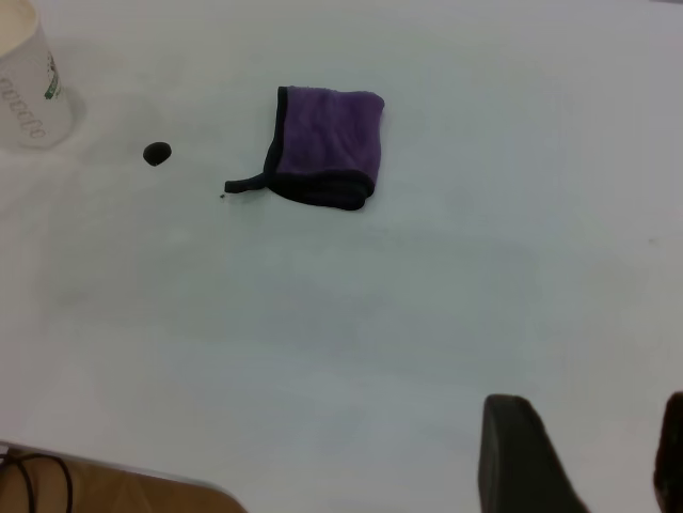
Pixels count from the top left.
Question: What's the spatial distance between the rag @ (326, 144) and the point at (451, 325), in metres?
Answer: around 0.198 m

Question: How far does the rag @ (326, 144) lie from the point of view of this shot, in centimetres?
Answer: around 58.1 cm

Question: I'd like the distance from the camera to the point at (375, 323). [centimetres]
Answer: around 51.2 cm

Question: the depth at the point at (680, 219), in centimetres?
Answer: around 54.9 cm

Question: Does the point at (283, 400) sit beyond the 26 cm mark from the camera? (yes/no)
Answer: yes

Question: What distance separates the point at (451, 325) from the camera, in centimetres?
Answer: around 50.9 cm

